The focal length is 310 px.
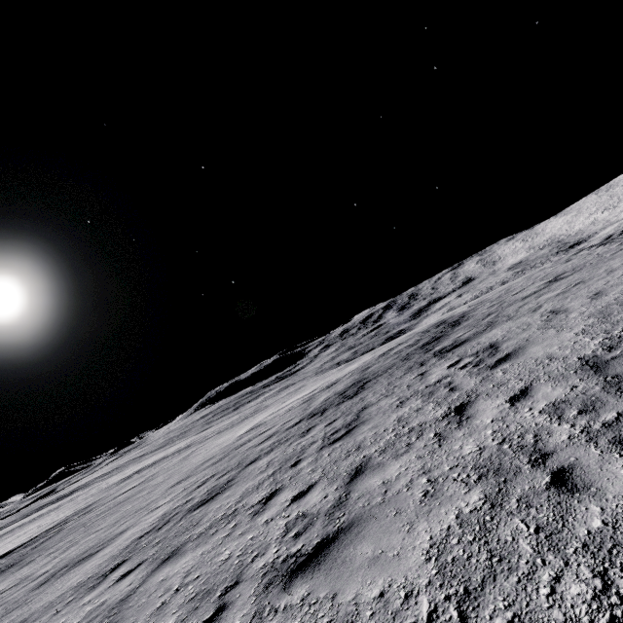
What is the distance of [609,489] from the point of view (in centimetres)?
267

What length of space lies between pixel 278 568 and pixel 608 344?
245 inches

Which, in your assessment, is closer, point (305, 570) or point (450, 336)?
point (305, 570)

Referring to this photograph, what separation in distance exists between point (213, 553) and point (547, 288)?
50.6 ft

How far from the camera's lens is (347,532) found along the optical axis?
391 centimetres

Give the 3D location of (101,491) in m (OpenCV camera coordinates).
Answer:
(-17.16, 14.69, 25.48)

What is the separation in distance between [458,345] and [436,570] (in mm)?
9609

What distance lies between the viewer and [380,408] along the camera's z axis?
8.53 meters

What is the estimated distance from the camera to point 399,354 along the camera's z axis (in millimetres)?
16641

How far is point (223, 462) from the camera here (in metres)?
12.4

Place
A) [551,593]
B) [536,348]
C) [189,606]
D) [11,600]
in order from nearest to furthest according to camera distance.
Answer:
[551,593] < [189,606] < [536,348] < [11,600]

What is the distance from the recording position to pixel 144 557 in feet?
22.1

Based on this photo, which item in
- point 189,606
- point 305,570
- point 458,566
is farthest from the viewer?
point 189,606

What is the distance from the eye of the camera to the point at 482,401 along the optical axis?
5621 millimetres

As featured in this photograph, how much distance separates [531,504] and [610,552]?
727mm

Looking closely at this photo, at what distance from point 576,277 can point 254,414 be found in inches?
860

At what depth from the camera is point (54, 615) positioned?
20.1ft

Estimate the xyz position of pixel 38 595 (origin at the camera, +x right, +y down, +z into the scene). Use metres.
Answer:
(-7.01, 7.28, 8.00)

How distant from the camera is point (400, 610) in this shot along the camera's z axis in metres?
2.56

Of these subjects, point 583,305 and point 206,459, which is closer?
point 583,305

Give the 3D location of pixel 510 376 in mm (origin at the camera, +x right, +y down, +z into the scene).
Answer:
(3889, 1265, 6086)

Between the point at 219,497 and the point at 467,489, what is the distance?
681 centimetres

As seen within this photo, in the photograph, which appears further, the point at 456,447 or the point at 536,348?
the point at 536,348
